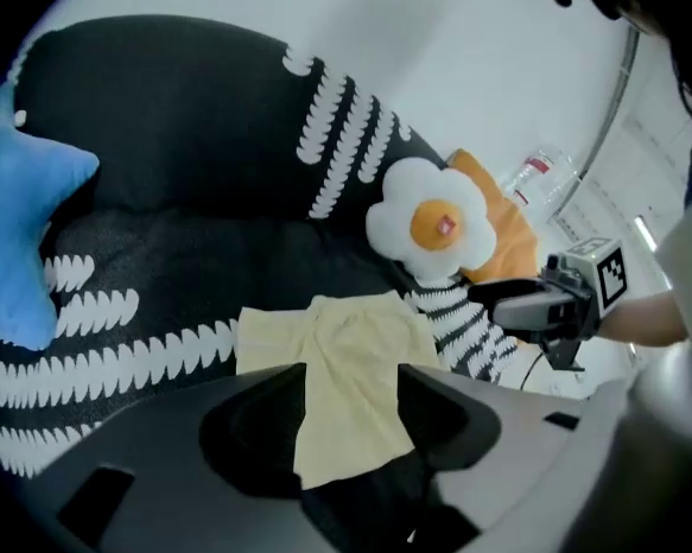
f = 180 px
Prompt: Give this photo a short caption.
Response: Grippers and a pale yellow garment on a patterned sofa

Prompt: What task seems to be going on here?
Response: handling a piece of clothing on a sofa

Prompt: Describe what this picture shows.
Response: A pale yellow garment lies between the gripper's dark jaws on a black sofa with white leaf patterns, with a blue cushion, a flower-shaped cushion and a second gripper nearby.

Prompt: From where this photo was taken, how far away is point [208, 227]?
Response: 23 centimeters.

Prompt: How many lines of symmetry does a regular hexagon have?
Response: A regular hexagon has six lines of symmetry.

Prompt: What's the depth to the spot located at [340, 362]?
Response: It's about 20 centimeters away.

